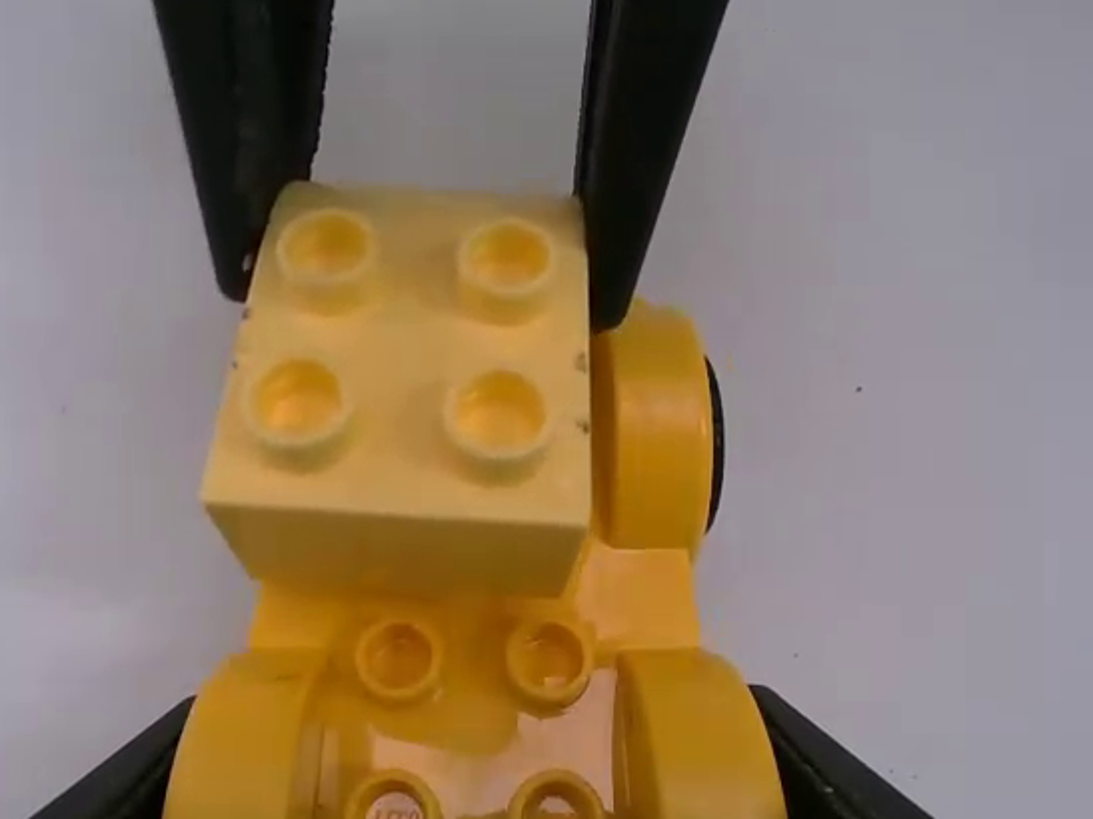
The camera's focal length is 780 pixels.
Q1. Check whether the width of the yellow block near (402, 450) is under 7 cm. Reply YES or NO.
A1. YES.

